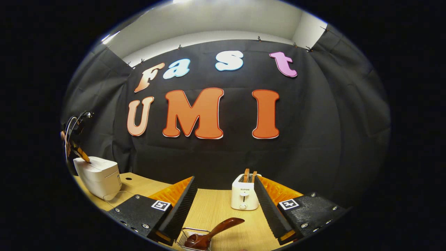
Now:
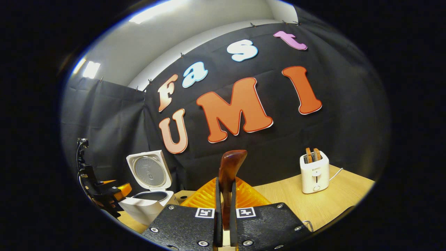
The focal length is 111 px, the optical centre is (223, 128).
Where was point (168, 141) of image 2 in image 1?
[131, 122]
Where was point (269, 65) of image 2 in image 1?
[245, 82]
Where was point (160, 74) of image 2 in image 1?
[153, 58]
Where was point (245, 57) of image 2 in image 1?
[226, 68]
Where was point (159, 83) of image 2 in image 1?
[147, 66]
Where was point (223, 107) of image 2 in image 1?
[185, 107]
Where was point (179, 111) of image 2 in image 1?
[149, 98]
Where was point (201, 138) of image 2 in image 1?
[158, 129]
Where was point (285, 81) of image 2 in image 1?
[251, 102]
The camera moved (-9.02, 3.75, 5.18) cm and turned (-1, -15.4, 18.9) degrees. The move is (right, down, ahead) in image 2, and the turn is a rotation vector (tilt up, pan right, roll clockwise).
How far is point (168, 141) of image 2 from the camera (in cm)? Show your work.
Same point in image 1: (131, 122)
Lens distortion: too large to triangulate
Depth ~ 78.7 cm
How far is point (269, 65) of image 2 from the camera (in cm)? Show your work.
Same point in image 1: (245, 82)
Lens distortion: too large to triangulate
Depth ~ 50.6 cm
